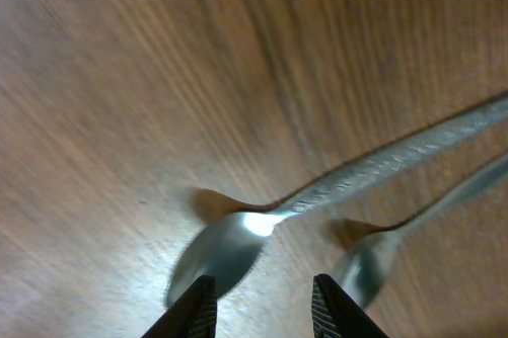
The straight-line distance between the gripper tips and the spoon seen at x=219, y=256 is 31 millimeters.
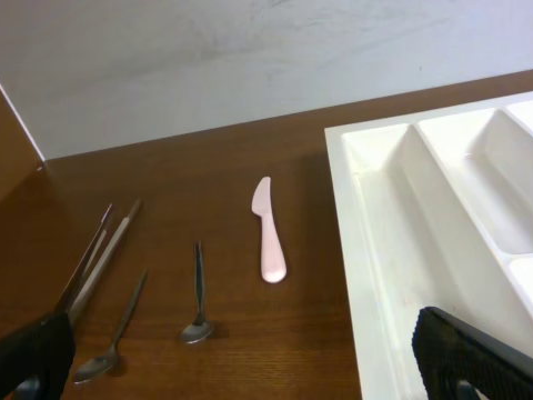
The straight-line distance between the gripper tips and the spoon seen at x=103, y=362 is 239 millimeters.
